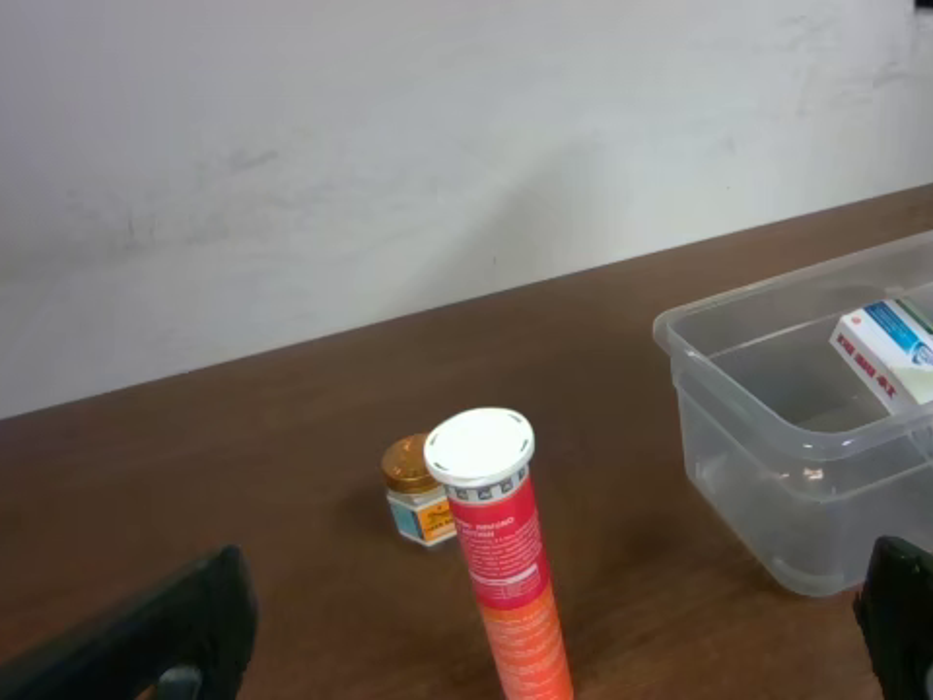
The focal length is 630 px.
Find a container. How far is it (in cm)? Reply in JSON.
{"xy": [815, 473], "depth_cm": 24.4}
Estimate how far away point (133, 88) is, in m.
0.482
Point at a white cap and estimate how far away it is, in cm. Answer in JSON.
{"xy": [481, 444], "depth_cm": 18.4}
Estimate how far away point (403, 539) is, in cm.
35.7
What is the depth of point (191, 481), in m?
0.434
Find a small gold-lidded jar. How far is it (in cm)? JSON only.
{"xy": [416, 494], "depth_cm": 33.1}
